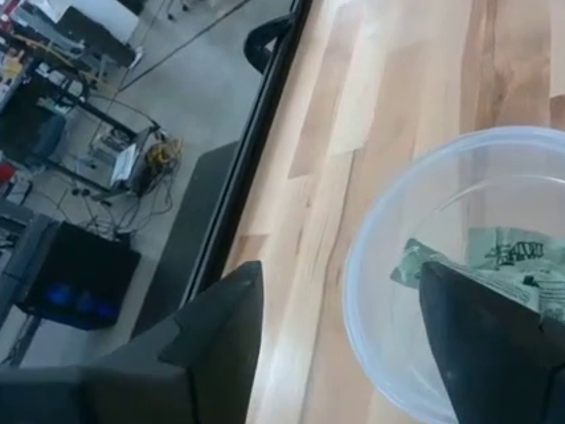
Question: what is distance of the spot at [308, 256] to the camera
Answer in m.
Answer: 0.325

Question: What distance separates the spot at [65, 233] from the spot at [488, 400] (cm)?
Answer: 257.5

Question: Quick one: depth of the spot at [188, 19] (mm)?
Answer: 4184

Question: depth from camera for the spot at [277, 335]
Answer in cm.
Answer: 31.2

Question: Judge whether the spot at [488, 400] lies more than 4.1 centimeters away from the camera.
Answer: yep

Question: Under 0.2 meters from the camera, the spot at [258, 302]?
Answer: yep

